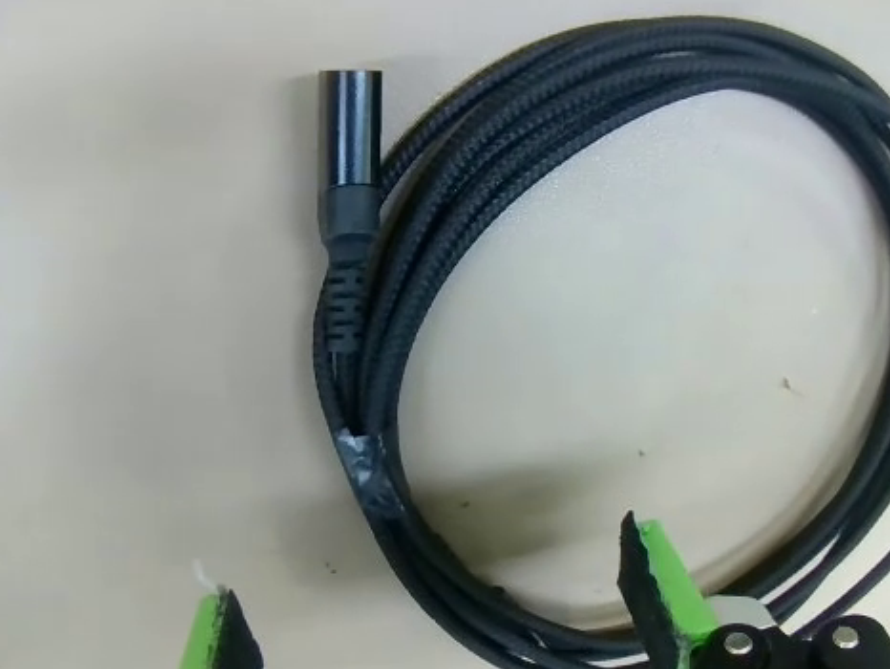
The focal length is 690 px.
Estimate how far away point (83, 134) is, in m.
0.123
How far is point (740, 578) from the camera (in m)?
0.186
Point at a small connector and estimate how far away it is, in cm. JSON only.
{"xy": [348, 211], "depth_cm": 12.5}
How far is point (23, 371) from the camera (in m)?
0.140
